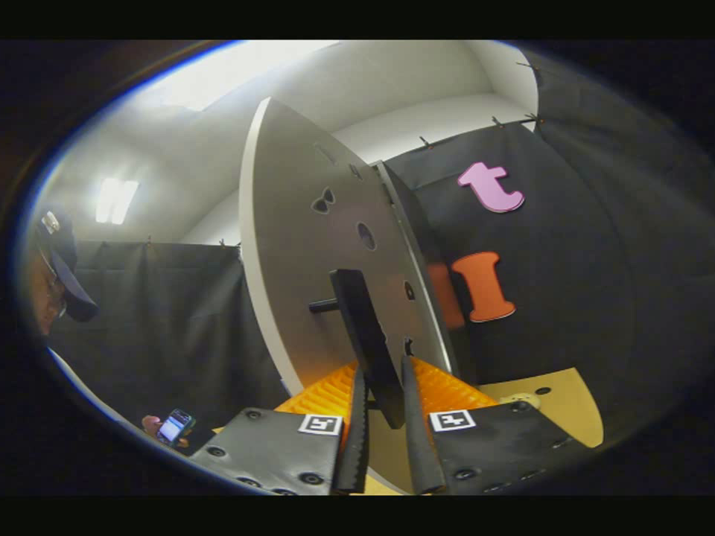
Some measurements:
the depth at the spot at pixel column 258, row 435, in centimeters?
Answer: 5.5 centimeters
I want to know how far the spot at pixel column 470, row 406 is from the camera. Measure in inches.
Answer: 2.9 inches
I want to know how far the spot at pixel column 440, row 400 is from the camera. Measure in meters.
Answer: 0.081 meters
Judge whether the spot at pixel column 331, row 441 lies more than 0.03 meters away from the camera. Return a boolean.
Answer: true
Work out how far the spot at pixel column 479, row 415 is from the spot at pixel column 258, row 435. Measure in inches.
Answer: 2.8 inches
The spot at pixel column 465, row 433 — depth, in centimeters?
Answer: 5.1 centimeters
